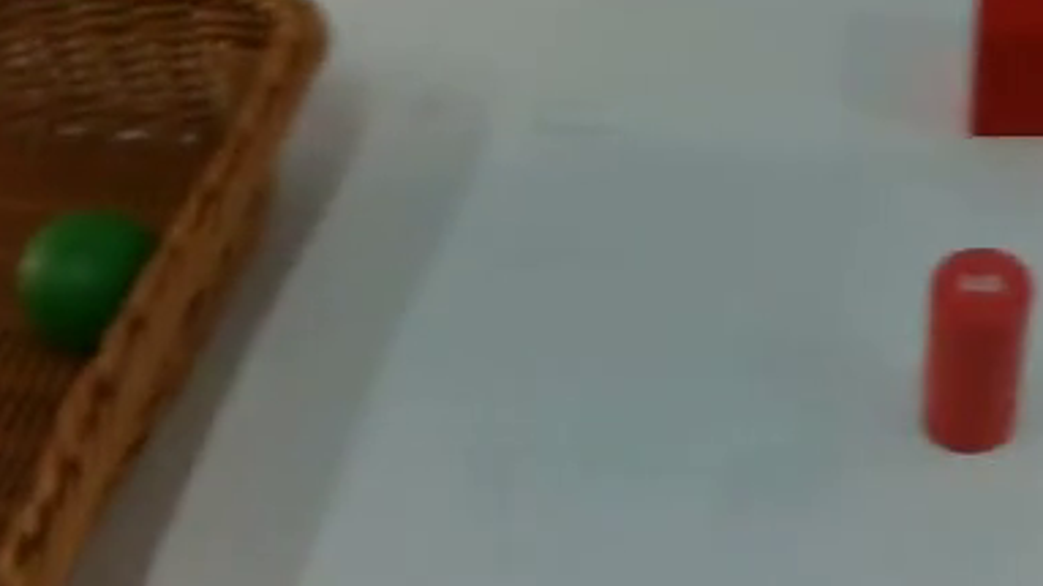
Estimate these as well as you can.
To switch this shot from landscape to portrait, suppose you rotate it a quarter turn to the left, counterclockwise. Would the green ball near [80, 263] then sit above or below the small red cylinder near [981, 287]?
below
In a left-to-right mirrored copy of this picture, which half holds the green ball near [80, 263]: right or left?
right
